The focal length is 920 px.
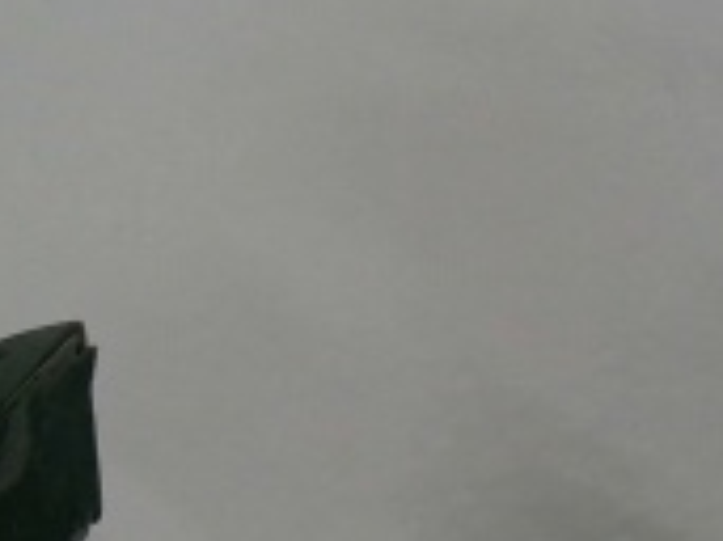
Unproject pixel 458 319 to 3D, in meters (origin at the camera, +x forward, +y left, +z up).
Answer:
(0.158, -0.017, -0.009)

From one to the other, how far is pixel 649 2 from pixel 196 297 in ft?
0.347

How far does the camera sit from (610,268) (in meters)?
0.158

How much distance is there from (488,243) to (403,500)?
1.90 inches

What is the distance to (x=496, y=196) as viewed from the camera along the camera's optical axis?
0.168 metres

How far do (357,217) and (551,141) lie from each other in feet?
0.127

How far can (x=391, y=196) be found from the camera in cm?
17.2

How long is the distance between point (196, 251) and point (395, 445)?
0.177 feet

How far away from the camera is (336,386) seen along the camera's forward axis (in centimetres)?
15.6

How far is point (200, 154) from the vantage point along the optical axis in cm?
18.3

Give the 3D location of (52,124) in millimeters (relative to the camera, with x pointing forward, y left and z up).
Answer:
(193, 64, 30)

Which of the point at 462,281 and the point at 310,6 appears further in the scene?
the point at 310,6

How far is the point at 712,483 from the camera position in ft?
0.453

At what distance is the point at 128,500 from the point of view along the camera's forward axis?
15.2 cm

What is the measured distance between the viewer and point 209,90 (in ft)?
0.626

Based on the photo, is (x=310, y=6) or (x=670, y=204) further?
(x=310, y=6)

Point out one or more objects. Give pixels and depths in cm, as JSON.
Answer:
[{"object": "white tabletop", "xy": [429, 69], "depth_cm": 18.4}]

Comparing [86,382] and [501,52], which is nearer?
[86,382]
